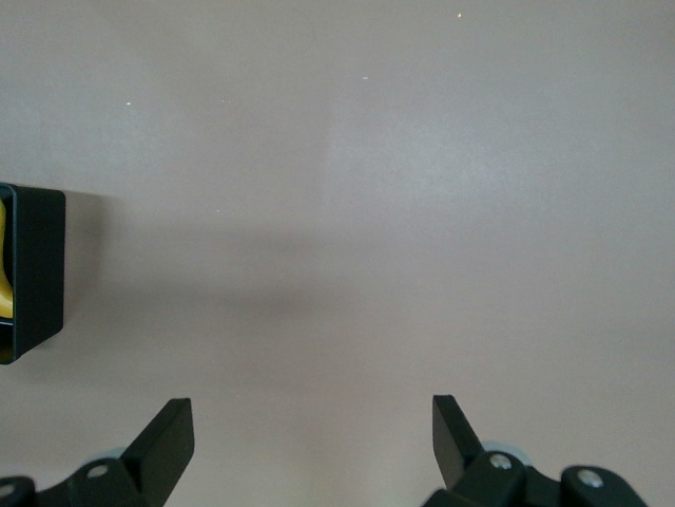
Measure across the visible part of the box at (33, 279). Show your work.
Physical span ≈ 22.6 cm
Endpoints: (33, 188), (33, 348)
Apparent span = 348 - 188 = 160 px
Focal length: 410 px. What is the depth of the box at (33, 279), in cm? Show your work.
Distance from the camera = focal length * physical span / apparent span = 410 * 22.6 / 160 = 57.9 cm
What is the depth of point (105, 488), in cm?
9.7
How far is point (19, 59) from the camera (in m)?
0.583
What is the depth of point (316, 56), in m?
0.561
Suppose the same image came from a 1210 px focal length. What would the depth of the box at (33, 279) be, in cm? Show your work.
Distance from the camera = focal length * physical span / apparent span = 1210 * 22.6 / 160 = 170.9 cm
